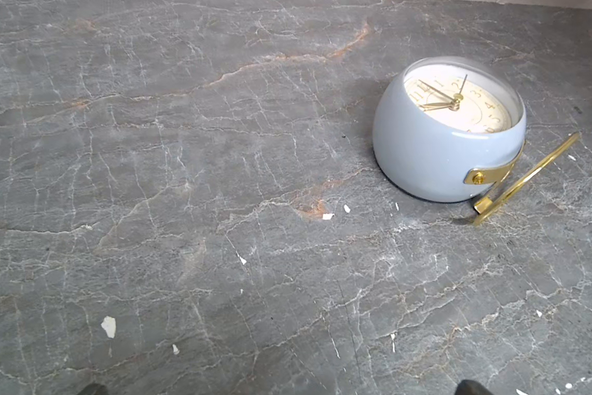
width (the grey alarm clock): 8.3 cm
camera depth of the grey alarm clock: 19.4 cm
